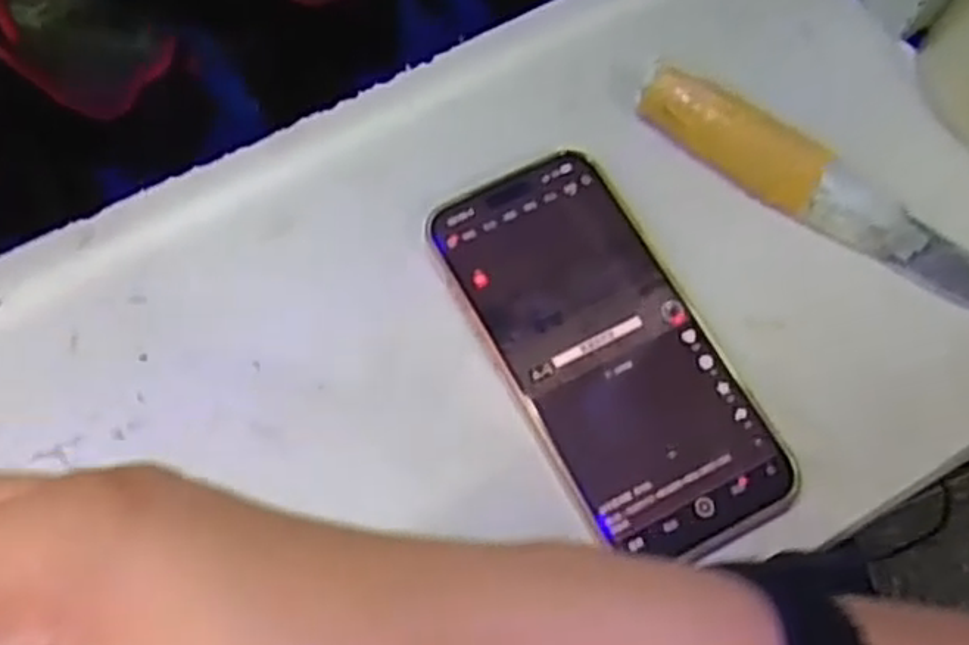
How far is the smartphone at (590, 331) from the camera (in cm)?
36.9
